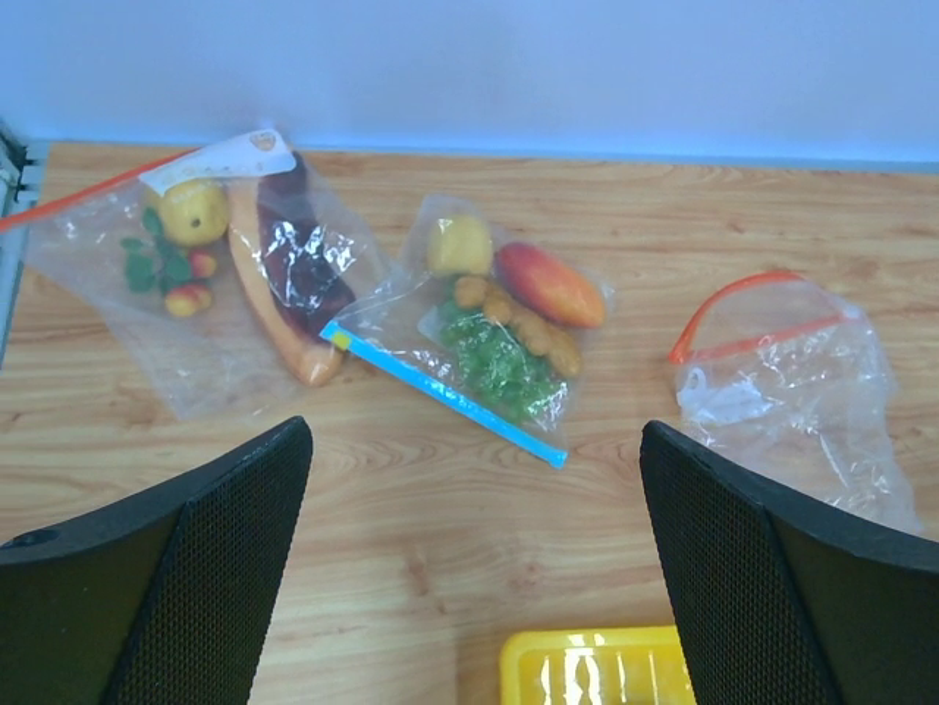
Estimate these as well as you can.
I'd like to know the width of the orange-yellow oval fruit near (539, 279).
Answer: 0.049 m
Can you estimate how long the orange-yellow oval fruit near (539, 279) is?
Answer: 0.114 m
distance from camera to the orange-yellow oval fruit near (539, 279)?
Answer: 0.508 m
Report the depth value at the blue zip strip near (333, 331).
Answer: 0.463 m
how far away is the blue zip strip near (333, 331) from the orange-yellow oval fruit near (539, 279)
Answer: 0.183 m
